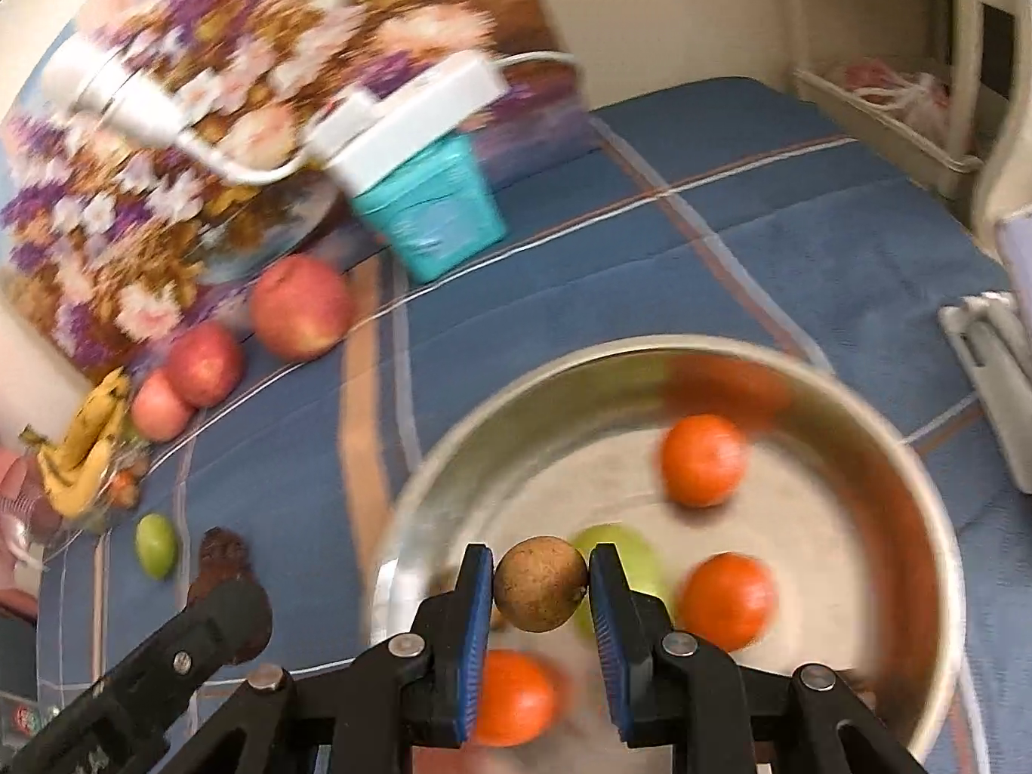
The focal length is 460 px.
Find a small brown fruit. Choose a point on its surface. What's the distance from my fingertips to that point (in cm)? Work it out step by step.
Where the fingertips would meet: pixel (539, 565), depth ≈ 12.9 cm
Small brown fruit: pixel (539, 582), depth ≈ 11.2 cm
Forward = object depth − fingertip depth = 11.2 − 12.9 = -1.7 cm
Right of the fingertips ≈ 0.0 cm
Down from the fingertips ≈ 0.0 cm
Straight-line distance = √(forward² + right² + down²) = √((-1.7)² + 0.0² + 0.0²) = 1.7 cm
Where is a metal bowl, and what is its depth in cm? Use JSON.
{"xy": [845, 518], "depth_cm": 15.5}
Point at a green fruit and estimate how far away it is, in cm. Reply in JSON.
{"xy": [153, 535], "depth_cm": 26.8}
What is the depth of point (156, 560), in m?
0.266
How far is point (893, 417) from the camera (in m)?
0.166
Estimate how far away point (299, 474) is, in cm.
26.2
